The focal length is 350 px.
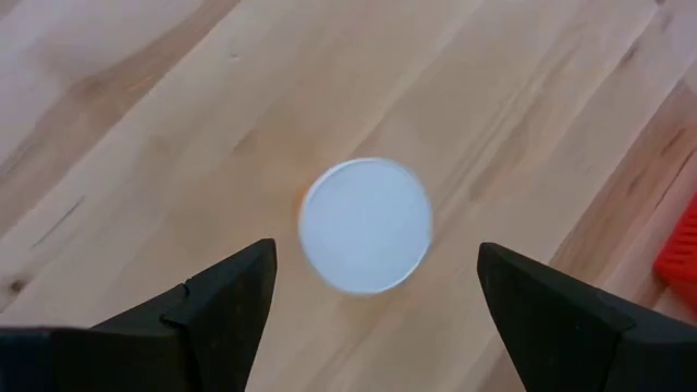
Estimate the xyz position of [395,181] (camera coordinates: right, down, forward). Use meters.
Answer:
(0.015, -0.006, 0.119)

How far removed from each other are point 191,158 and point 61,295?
0.081 meters

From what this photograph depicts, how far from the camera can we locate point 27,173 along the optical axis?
14.8 centimetres

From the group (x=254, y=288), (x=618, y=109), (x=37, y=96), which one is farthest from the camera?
(x=618, y=109)

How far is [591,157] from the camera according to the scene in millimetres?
219

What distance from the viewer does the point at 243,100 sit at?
168 mm

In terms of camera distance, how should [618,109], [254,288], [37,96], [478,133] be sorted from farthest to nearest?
[618,109] → [478,133] → [37,96] → [254,288]

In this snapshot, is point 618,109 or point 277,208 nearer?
point 277,208

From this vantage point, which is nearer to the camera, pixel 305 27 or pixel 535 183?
pixel 305 27

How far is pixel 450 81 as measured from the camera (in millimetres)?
194

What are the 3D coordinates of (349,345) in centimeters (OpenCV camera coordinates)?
(-0.1, 7.7, 18.5)

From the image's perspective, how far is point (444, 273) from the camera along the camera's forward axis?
0.197 metres

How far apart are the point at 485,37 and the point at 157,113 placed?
6.94 inches

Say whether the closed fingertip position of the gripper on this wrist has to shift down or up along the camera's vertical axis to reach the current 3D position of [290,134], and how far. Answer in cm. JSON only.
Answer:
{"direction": "up", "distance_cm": 5.1}

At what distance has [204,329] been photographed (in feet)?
0.205

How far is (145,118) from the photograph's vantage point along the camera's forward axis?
158mm

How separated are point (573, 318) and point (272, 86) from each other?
15.2 centimetres

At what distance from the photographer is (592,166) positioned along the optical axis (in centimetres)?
21.9

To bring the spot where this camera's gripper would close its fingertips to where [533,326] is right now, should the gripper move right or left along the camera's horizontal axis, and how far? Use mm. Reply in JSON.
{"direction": "right", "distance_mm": 32}

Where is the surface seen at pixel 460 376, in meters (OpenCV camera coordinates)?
(0.063, 0.102, 0.201)

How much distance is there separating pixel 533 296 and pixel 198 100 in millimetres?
155

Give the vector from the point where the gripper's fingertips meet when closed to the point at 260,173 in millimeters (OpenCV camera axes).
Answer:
(-54, -31, 62)

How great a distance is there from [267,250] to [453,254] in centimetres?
13.0

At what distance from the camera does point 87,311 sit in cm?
15.5

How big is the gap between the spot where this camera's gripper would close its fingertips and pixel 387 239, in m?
0.011

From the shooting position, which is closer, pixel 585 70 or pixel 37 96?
pixel 37 96

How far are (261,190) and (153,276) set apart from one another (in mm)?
63
